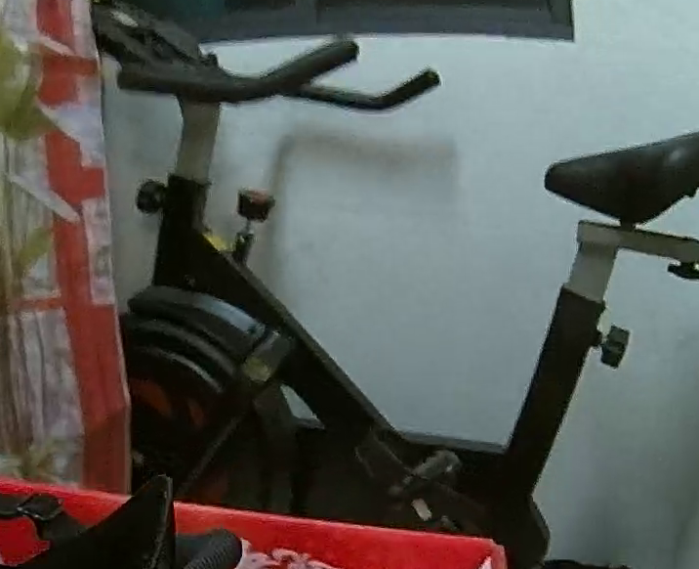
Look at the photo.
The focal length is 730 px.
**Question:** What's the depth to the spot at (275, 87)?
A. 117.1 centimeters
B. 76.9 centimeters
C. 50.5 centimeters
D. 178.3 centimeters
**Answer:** B.

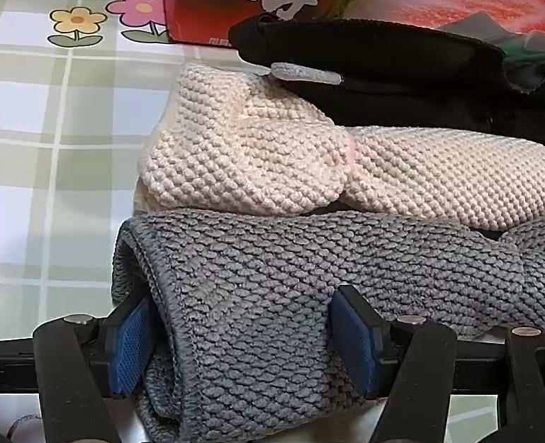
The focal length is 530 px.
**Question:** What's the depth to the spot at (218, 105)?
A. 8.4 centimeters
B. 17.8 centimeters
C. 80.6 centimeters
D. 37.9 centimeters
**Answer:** B.

